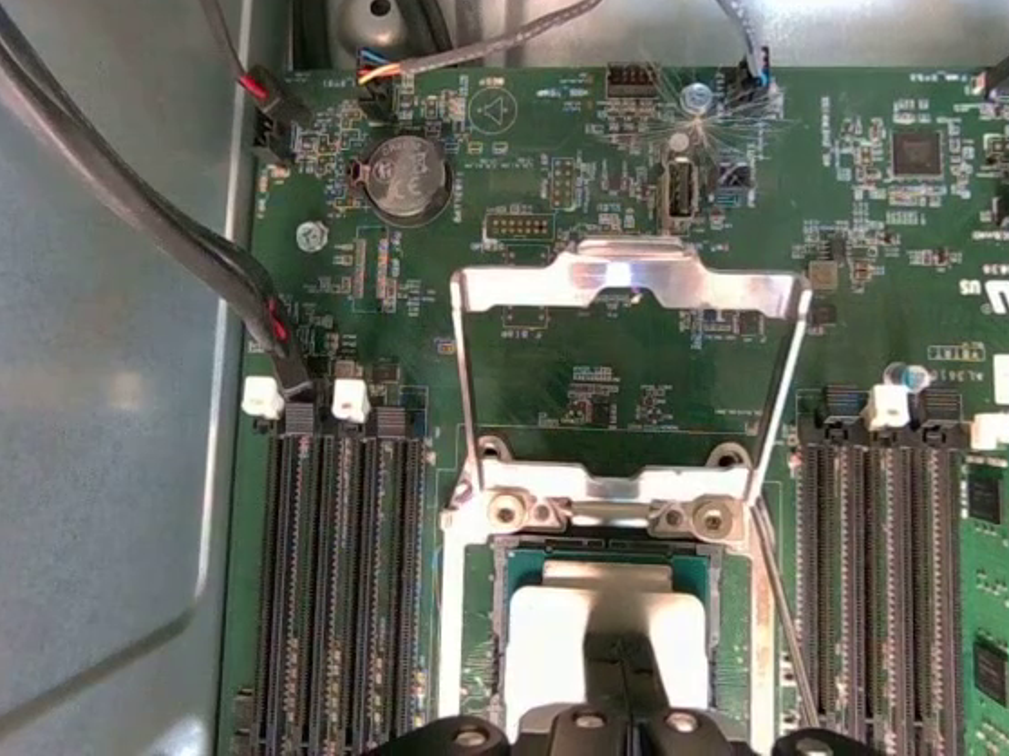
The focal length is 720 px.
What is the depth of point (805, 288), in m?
0.12
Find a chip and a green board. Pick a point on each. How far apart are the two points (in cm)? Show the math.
Chip: at (919, 145), depth ≈ 17.0 cm
Green board: at (879, 169), depth ≈ 17.1 cm
Offset in the image plane ≈ 1.1 cm
Depth offset = 17.1 − 17.0 = 0.1 cm
Distance = √(offset in the image plane² + depth offset²) = √(1.1² + 0.1²) = 1.1 cm
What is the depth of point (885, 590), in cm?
15.7
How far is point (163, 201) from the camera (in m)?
0.12
